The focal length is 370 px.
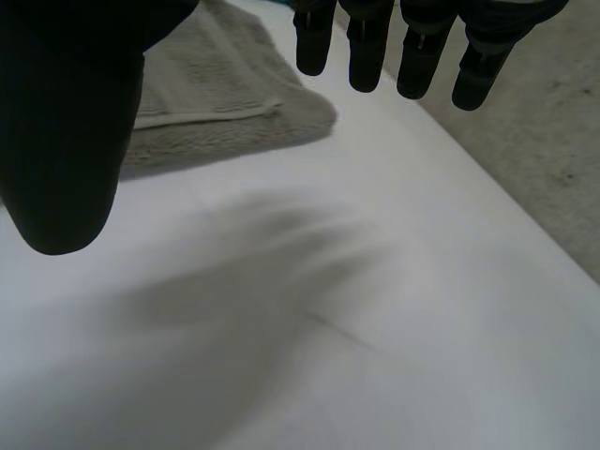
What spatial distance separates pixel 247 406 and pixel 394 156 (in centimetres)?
33.9

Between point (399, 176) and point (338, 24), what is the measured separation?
51.7 cm

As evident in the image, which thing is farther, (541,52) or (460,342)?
(541,52)

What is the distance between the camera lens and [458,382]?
23.2 cm

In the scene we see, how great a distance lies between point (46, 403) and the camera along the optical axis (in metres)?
0.123

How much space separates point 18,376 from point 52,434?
2.4cm

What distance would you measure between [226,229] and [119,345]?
0.089m

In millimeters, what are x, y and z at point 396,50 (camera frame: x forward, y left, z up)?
(694, -188, 325)

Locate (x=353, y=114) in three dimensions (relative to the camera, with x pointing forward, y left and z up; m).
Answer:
(0.448, -0.069, 0.130)

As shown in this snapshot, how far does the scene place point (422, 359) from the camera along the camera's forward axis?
0.228 meters

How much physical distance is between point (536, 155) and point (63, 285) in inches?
24.98

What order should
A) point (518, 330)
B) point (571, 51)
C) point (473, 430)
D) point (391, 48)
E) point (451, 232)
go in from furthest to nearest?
point (391, 48)
point (571, 51)
point (451, 232)
point (518, 330)
point (473, 430)

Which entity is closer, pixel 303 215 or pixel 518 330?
pixel 303 215

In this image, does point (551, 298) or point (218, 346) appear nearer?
point (218, 346)

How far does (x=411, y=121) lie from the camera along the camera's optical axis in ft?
1.857

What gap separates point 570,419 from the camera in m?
0.267

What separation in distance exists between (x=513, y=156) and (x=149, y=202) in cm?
58.1

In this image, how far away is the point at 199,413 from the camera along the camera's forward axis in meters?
0.144

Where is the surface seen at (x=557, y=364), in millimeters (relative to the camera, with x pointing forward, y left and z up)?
(309, -220, -120)

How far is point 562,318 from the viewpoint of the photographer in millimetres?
377

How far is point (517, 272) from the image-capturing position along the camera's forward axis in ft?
1.293

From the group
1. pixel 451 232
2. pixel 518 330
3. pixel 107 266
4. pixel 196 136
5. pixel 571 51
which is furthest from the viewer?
pixel 571 51

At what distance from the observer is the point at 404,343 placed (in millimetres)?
229
